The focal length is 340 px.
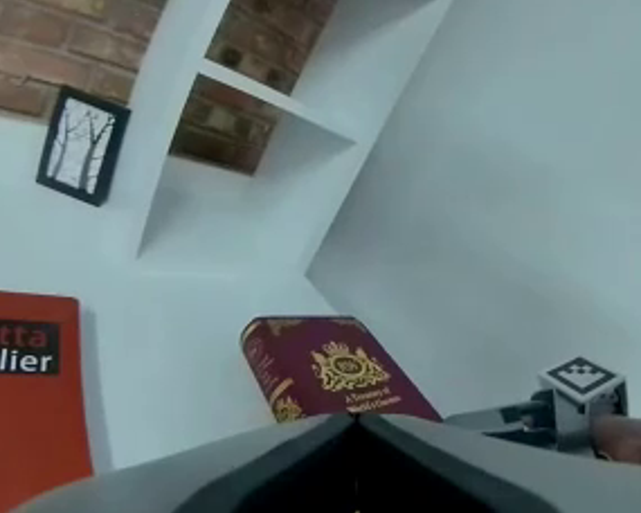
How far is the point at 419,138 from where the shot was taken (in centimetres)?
79.4

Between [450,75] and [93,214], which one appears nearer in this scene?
[93,214]

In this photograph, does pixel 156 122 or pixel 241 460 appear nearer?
pixel 241 460

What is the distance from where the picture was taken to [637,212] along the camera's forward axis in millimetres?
460

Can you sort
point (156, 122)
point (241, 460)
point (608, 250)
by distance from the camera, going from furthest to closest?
point (608, 250), point (156, 122), point (241, 460)

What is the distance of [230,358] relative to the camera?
13.72 inches

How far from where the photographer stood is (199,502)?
0.056 meters

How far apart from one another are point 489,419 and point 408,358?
1.718 ft

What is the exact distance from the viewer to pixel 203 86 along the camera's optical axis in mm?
593

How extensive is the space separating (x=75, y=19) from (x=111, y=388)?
54.1cm

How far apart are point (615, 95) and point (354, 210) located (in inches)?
26.59

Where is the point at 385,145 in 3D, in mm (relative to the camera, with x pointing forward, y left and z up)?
(864, -171, 297)

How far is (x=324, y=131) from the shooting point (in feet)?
1.767

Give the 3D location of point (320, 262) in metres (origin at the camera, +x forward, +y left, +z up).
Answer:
(1.006, 0.000, -0.017)

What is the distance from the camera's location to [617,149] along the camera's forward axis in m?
0.483

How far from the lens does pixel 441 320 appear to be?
0.731m

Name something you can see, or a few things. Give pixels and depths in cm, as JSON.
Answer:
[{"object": "maroon book", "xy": [329, 365], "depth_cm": 34.3}]

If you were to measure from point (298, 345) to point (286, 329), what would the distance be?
0.024m
